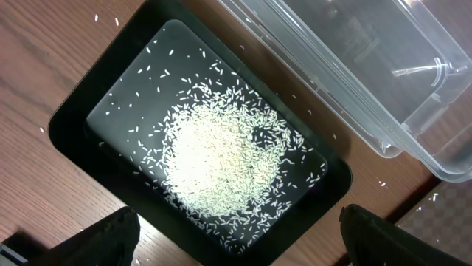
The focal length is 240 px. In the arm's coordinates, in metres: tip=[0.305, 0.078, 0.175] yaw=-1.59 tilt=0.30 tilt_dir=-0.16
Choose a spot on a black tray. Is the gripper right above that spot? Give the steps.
Black tray: pixel (69, 132)
Going straight down, the gripper lands at: (230, 138)
Offset right in the image ≈ -0.172 m
Offset up in the image ≈ 0.008 m
Image right, in the arm's axes = (cos(yaw), sin(yaw)) = (cos(-1.59), sin(-1.59)) = (-0.019, -1.000)
Image up, in the arm's axes = (-sin(yaw), cos(yaw)) = (1.000, -0.019)
Move = offset right × image right + offset up × image up = -0.172 × (-0.019, -1.000) + 0.008 × (1.000, -0.019) = (0.011, 0.172) m
Goal = tip + move = (0.305, 0.078) + (0.011, 0.172) = (0.316, 0.250) m
Length of the move = √(0.011² + 0.172²) = 0.172 m
Lined up (within 0.02 m)? 0.172 ≥ 0.02, so no
